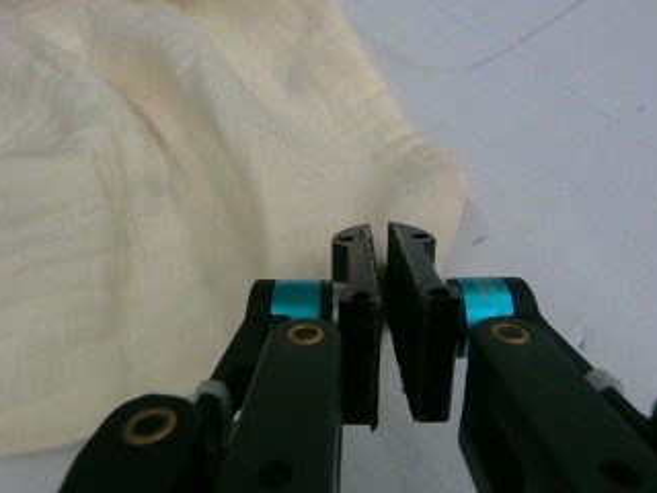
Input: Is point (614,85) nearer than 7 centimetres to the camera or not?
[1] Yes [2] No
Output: [2]
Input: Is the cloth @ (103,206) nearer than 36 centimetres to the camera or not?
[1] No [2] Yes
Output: [2]
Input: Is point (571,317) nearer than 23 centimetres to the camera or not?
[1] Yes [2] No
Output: [1]
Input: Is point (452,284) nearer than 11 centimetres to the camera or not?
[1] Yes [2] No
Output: [1]
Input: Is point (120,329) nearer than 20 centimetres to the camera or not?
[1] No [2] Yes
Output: [2]
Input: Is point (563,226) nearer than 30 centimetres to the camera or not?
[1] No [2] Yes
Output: [2]
